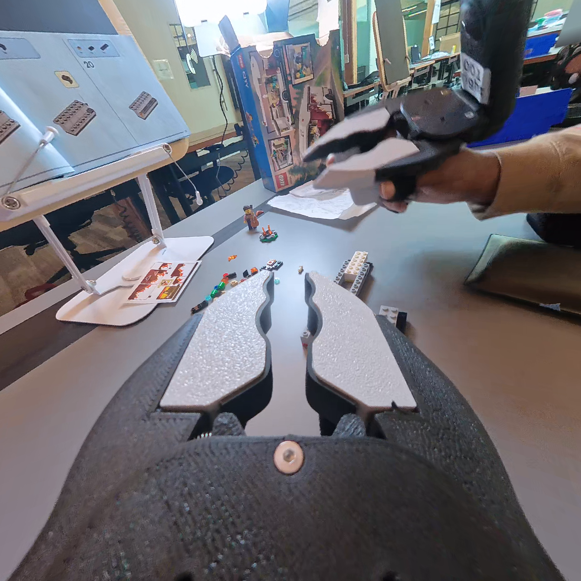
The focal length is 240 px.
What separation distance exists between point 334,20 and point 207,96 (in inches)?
202.68

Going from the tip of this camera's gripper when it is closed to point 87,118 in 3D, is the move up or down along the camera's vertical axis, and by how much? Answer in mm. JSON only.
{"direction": "up", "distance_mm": 190}

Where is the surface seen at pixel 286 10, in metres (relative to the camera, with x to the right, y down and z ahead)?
(-0.008, -0.617, 0.538)

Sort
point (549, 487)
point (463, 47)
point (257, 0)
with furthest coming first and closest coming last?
1. point (257, 0)
2. point (463, 47)
3. point (549, 487)

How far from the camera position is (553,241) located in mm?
282

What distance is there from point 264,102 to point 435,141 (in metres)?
0.420

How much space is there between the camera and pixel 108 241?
2625 mm

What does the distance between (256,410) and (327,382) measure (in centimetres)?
2.4

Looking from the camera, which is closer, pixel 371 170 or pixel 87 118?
pixel 371 170

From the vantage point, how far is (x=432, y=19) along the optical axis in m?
4.848

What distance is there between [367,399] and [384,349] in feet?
0.069

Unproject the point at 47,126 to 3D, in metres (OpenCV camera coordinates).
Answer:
(-0.252, -0.170, 0.252)

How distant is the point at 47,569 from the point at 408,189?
28.0 centimetres

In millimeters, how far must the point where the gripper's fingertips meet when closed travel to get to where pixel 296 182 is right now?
532

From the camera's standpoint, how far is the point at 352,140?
0.243m

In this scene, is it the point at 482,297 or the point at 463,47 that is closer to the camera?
the point at 463,47

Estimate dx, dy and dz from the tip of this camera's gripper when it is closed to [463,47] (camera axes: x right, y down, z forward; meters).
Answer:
(0.136, -0.181, 0.047)

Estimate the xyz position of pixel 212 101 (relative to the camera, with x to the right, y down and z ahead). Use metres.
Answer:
(-1.436, -3.482, 4.492)

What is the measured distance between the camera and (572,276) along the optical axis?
225 mm

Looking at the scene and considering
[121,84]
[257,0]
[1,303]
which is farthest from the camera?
[1,303]

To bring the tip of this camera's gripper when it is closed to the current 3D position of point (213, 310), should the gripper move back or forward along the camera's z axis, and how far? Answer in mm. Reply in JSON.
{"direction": "back", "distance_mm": 48}

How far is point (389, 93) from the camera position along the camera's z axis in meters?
1.009

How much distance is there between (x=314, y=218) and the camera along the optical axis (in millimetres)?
452

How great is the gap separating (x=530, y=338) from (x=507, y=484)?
0.218m

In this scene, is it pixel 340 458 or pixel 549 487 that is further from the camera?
pixel 549 487

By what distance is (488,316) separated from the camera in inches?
8.87

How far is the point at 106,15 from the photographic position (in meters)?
0.314
